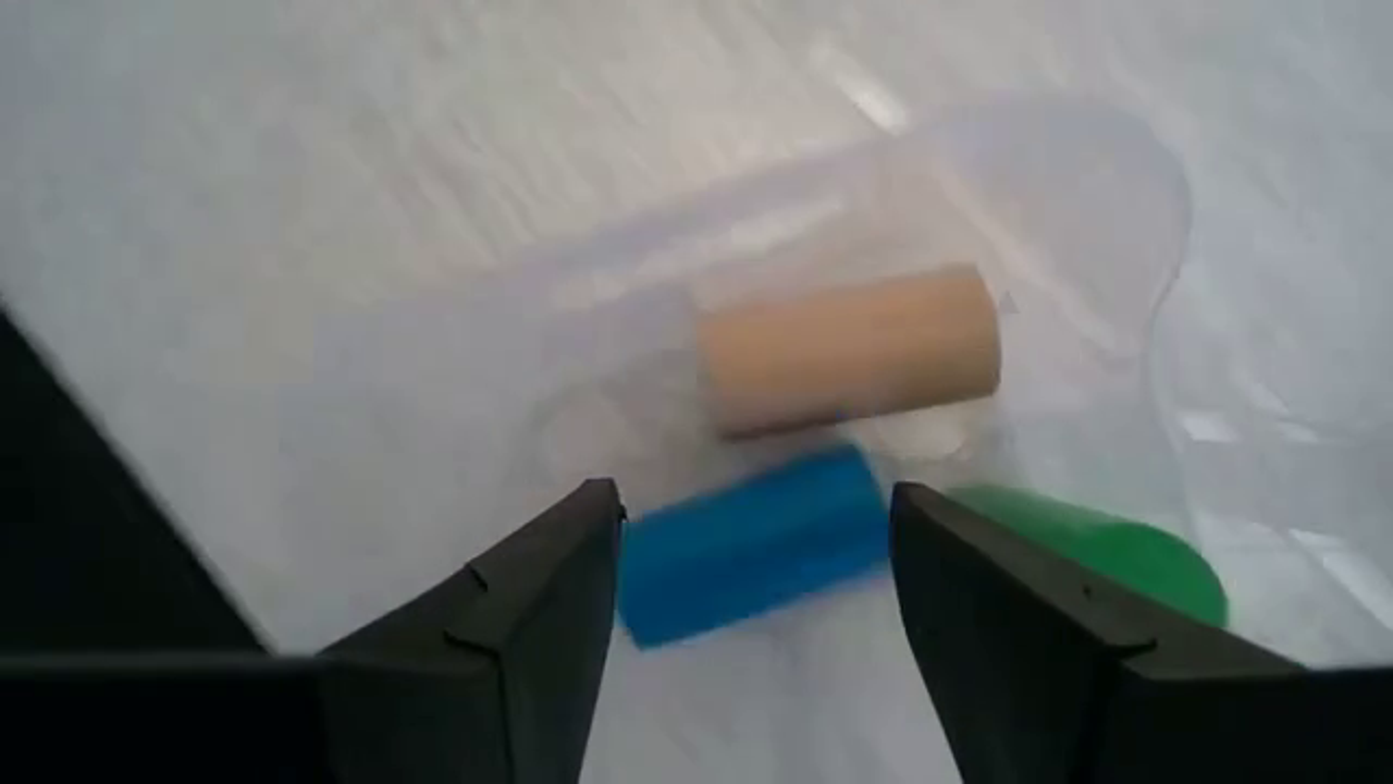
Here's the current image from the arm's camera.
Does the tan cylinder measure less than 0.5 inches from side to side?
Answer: No
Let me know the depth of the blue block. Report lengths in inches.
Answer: 5.6 inches
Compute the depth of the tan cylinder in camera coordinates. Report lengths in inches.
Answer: 5.7 inches
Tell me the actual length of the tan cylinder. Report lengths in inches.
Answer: 2.3 inches
